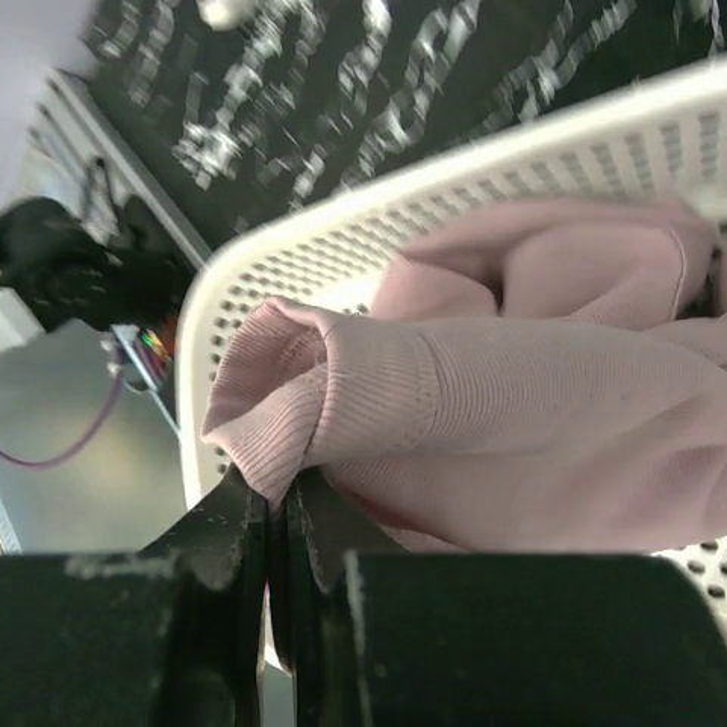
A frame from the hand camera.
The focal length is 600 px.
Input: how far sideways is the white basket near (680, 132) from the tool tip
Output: right 149 millimetres
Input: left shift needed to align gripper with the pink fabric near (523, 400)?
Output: no
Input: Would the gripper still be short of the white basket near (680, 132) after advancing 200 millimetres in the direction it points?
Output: no
